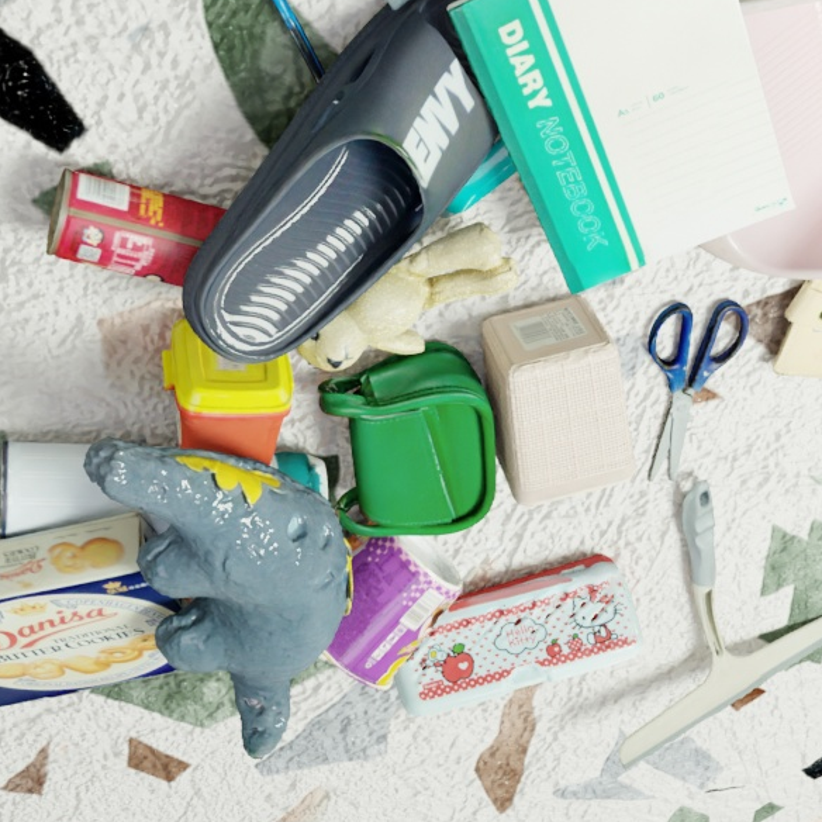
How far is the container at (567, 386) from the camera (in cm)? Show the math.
Opposite edges: (539, 303), (575, 494)
Real size ~ 13.5 cm
Size in the image = sqrt((575 - 539)**2 + (494 - 303)**2) = 194 px
Focal length ~ 1290 px
Distance from the camera = focal length * real size / size in the image = 1290 * 13.5 / 194 = 89.8 cm
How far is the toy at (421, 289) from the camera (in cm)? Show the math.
Opposite edges: (314, 367), (499, 237)
Real size ~ 14.6 cm
Size in the image = sqrt((499 - 314)**2 + (367 - 237)**2) = 226 px
Distance from the camera = focal length * real size / size in the image = 1290 * 14.6 / 226 = 83.3 cm
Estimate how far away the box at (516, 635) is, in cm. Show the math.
Opposite edges: (395, 677), (633, 603)
Real size ~ 20.1 cm
Size in the image = sqrt((633 - 395)**2 + (677 - 603)**2) = 249 px
Distance from the camera = focal length * real size / size in the image = 1290 * 20.1 / 249 = 104.1 cm
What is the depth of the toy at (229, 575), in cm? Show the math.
Opposite edges: (132, 442), (260, 758)
Real size ~ 22.3 cm
Size in the image = sqrt((260 - 132)**2 + (758 - 442)**2) = 341 px
Distance from the camera = focal length * real size / size in the image = 1290 * 22.3 / 341 = 84.4 cm
